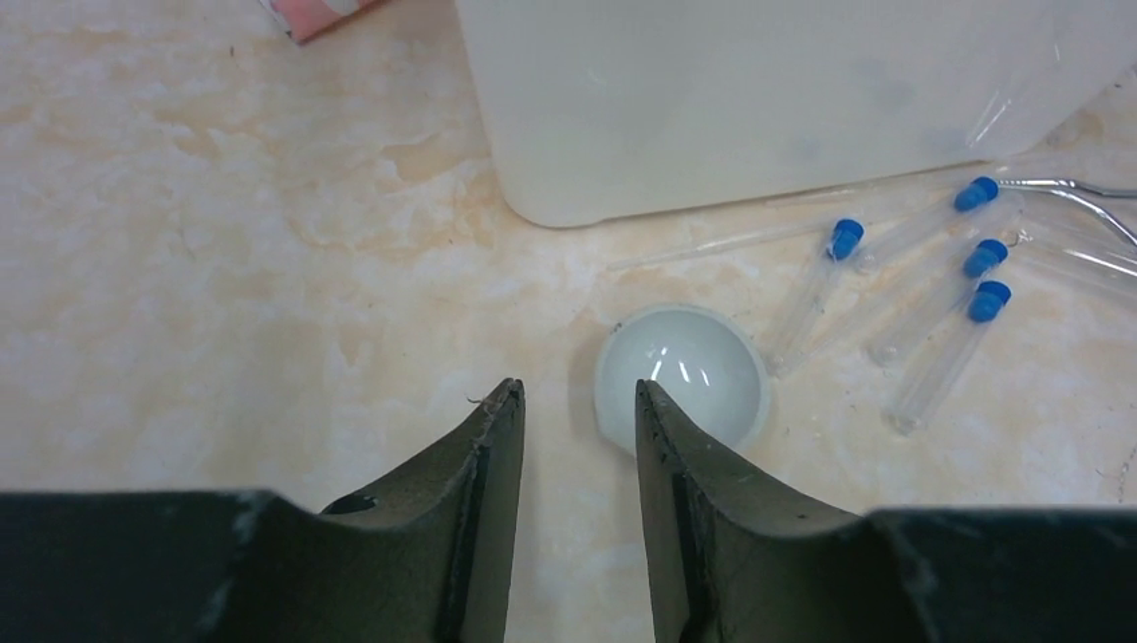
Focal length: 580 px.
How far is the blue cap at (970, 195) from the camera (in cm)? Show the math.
Actual size ≈ 2.2 cm
Endpoints: (954, 204), (996, 183)
Size in the image = √((996 − 954)² + (204 − 183)²) = 47 px
Depth = focal length × actual size / size in the image = 580 × 2.2 / 47 = 27.1 cm
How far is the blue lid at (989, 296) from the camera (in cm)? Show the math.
Actual size ≈ 2.0 cm
Endpoints: (972, 320), (1000, 283)
Size in the image = √((1000 − 972)² + (320 − 283)²) = 46 px
Depth = focal length × actual size / size in the image = 580 × 2.0 / 46 = 25.2 cm
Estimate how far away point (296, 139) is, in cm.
29.4
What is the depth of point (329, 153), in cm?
29.1
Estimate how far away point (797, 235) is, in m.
0.271
